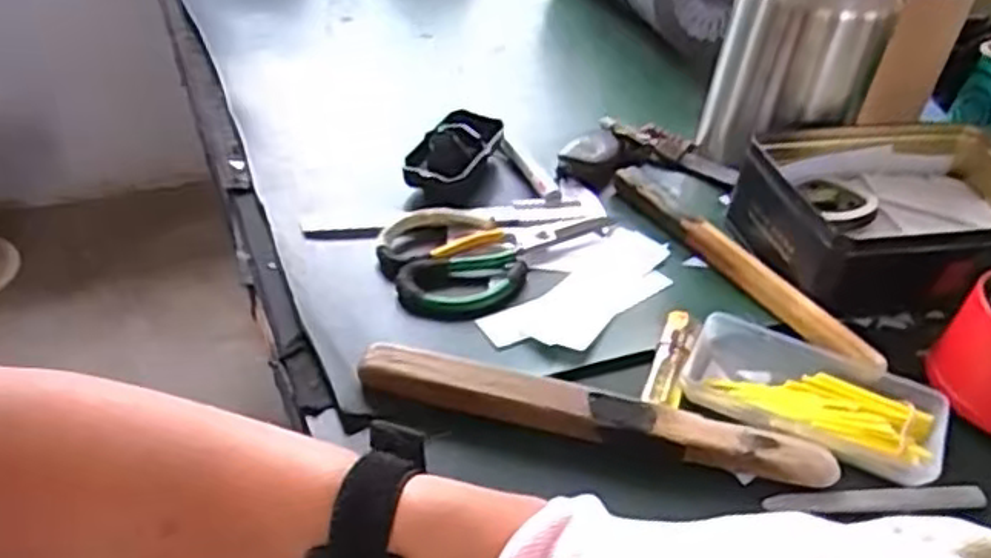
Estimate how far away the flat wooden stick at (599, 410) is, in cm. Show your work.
Edge pixels: (357, 365), (838, 468)
Physical span ≈ 28.8 cm
Apparent span = sqrt((838 - 357)^2 + (468 - 365)^2) = 492 px
Focal length ≈ 880 px
Distance = focal length * physical span / apparent span = 880 * 28.8 / 492 = 51.5 cm
